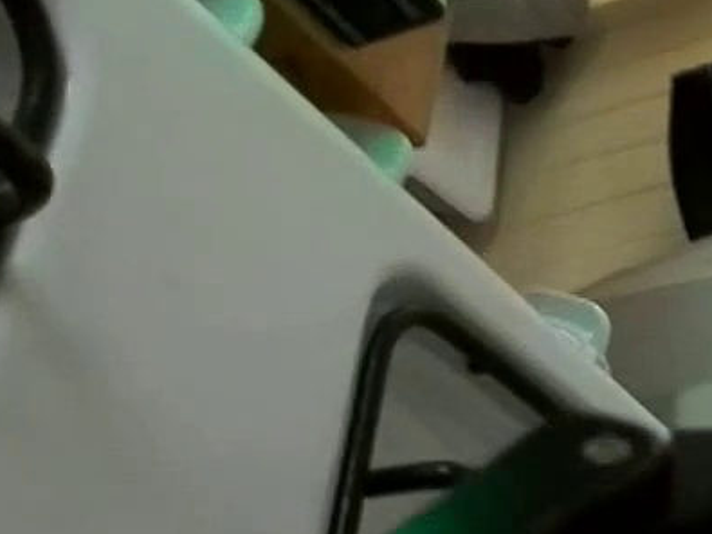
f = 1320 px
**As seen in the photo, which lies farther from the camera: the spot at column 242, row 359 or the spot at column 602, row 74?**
spot at column 602, row 74

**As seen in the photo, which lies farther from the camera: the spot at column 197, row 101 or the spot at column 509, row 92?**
spot at column 509, row 92

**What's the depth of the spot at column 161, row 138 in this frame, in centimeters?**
29.5

